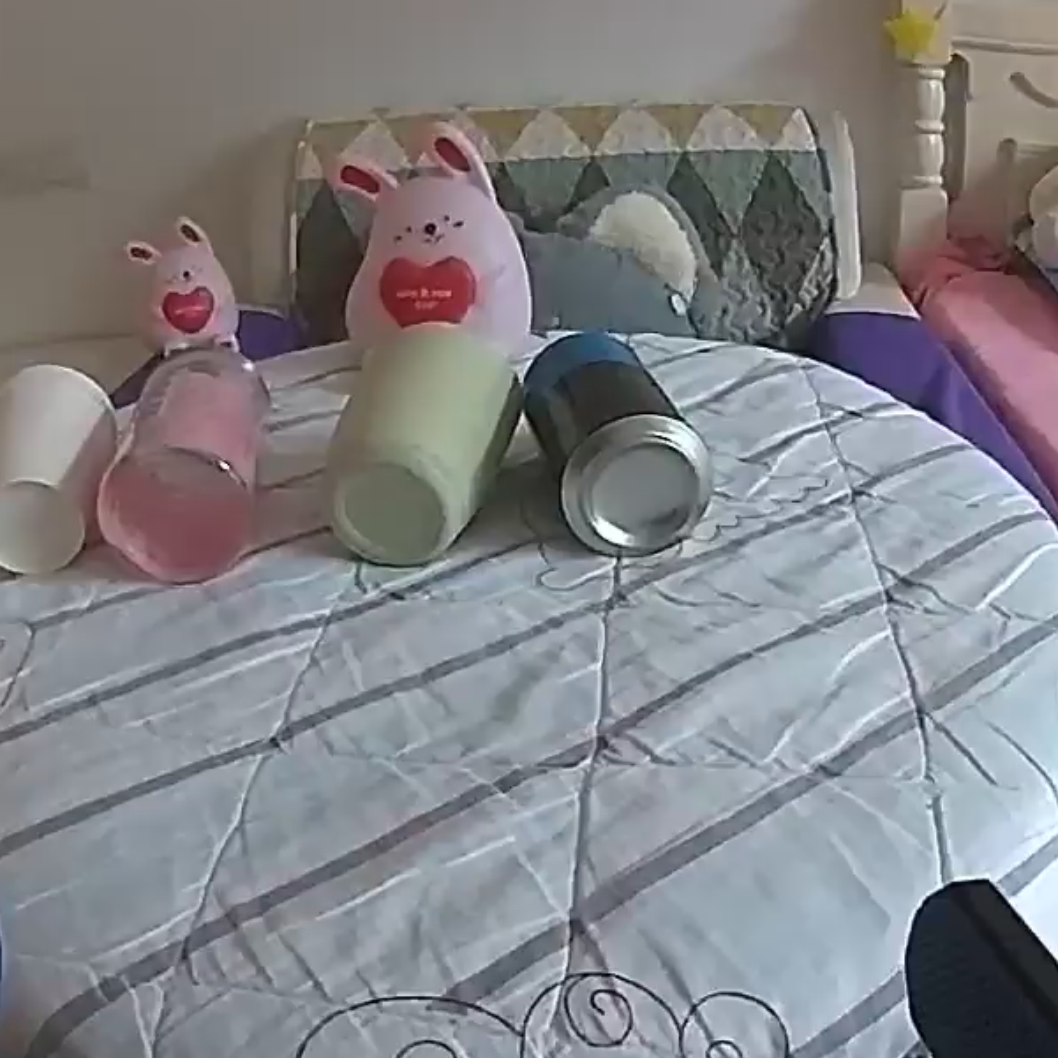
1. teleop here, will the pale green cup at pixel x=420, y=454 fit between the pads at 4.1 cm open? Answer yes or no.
no
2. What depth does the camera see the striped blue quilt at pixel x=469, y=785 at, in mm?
approx. 335 mm
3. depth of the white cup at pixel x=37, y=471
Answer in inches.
approx. 18.4 in
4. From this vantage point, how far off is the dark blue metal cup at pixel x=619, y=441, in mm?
approx. 432 mm
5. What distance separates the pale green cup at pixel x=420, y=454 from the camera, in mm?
approx. 443 mm
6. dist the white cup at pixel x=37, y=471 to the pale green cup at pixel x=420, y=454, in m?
approx. 0.176 m
